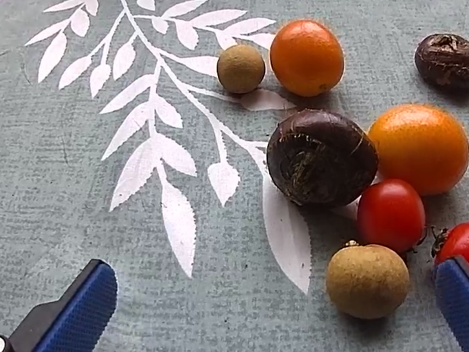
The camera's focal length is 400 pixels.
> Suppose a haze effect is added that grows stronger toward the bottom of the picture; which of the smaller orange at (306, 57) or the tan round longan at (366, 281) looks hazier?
the tan round longan
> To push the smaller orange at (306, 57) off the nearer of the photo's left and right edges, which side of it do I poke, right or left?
left
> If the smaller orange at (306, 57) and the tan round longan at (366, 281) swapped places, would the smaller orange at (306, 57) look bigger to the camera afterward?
yes
